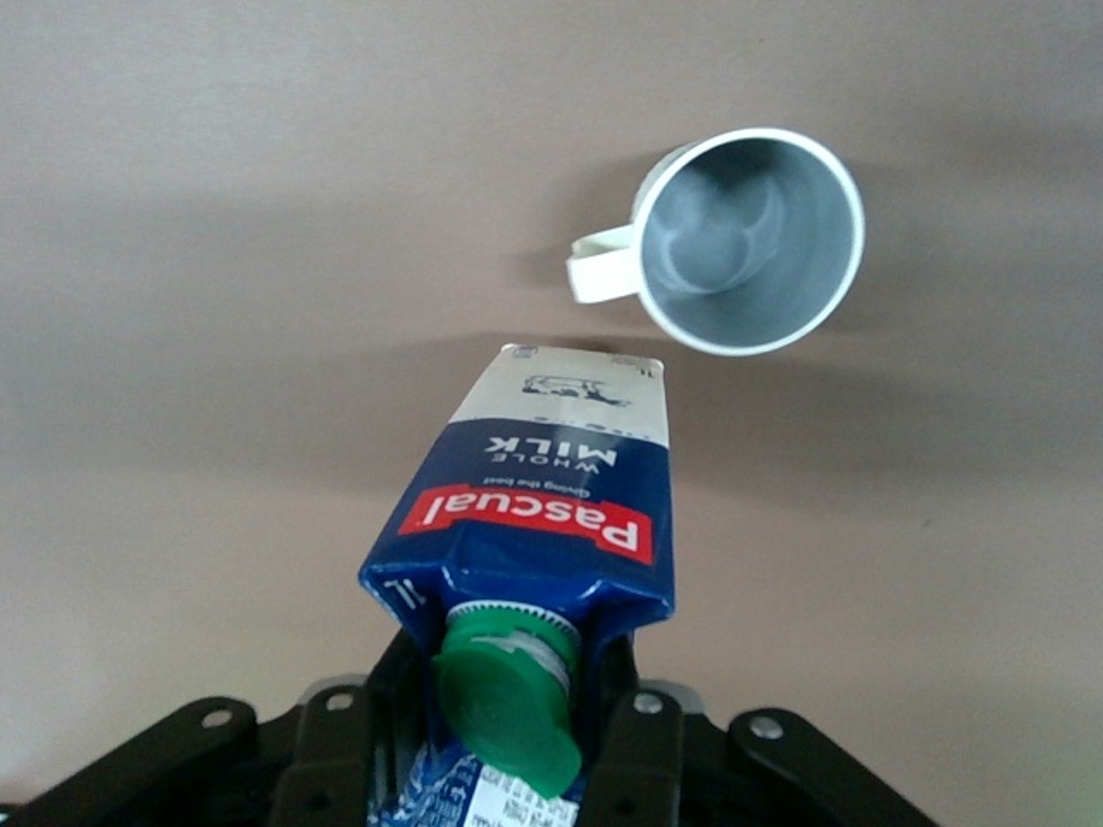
- gripper aperture needed for the green cap in millimetres?
- I'd put it at 26 millimetres.
- Of the two, the green cap and the cup, which is closest to the camera?
- That would be the green cap.
- Based on this photo, what's the distance between the green cap at column 507, row 662 and the cup at column 741, row 245 in millimetres?
- It's about 265 millimetres.
